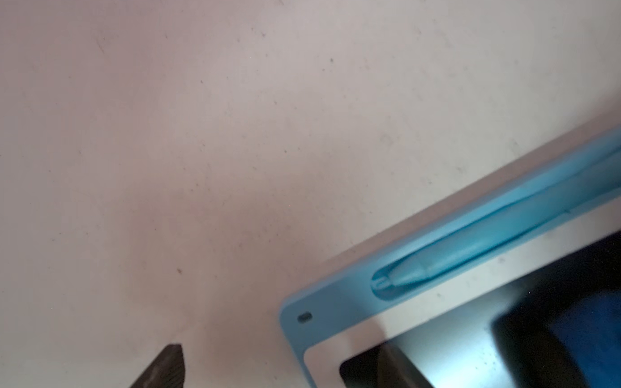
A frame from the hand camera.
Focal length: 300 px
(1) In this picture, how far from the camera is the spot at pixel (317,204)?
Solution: 0.100 m
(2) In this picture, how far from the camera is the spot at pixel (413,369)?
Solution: 0.085 m
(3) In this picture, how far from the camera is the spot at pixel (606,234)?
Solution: 0.098 m
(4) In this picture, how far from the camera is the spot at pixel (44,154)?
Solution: 0.100 m
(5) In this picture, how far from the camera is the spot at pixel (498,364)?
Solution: 0.102 m
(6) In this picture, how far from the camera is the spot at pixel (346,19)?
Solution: 0.096 m
